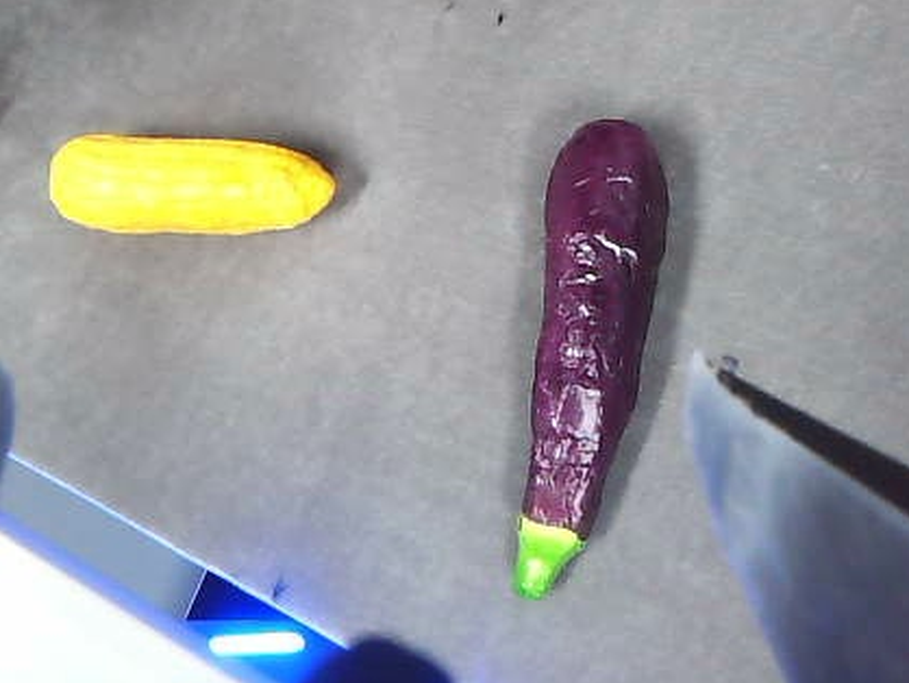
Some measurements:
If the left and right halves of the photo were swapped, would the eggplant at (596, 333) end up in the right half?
no
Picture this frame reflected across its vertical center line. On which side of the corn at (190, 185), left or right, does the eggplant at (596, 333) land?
left
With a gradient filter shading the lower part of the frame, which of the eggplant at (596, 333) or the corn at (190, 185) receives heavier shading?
the eggplant
